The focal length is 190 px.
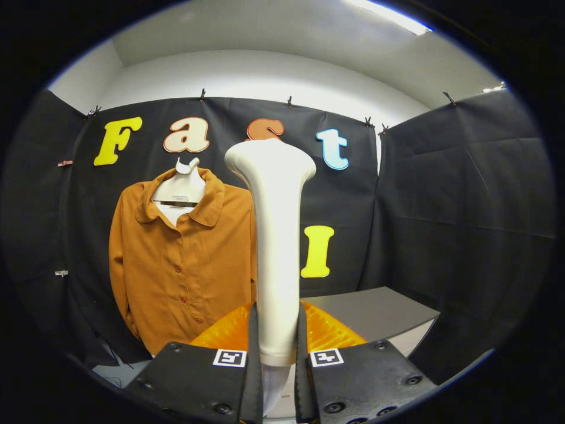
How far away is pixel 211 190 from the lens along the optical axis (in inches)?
17.63

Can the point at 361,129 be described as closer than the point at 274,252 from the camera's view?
No

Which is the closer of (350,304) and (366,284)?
(350,304)

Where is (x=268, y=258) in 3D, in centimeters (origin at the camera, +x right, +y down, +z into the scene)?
(-0.9, 3.4, 11.8)

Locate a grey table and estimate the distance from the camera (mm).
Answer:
(375,312), 458 mm

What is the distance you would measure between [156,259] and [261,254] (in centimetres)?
43.0

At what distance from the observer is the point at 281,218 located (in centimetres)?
12.3

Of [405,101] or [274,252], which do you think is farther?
[405,101]

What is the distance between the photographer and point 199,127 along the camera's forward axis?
0.835 metres

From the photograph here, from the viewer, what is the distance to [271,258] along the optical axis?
0.117 metres

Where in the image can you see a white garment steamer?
[275, 235]

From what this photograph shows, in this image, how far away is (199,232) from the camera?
0.438 metres

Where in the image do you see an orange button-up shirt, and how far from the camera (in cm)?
(181, 265), 41.3 cm

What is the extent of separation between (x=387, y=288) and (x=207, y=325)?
2.139 ft

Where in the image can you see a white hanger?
(181, 185)

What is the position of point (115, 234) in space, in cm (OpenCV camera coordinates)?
(-46.5, 6.3, 38.1)

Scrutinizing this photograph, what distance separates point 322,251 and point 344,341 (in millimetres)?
932

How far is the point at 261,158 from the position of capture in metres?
0.133

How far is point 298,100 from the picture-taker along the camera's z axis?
990 millimetres

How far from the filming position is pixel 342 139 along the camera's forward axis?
1.009 metres

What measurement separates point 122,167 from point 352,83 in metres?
1.758
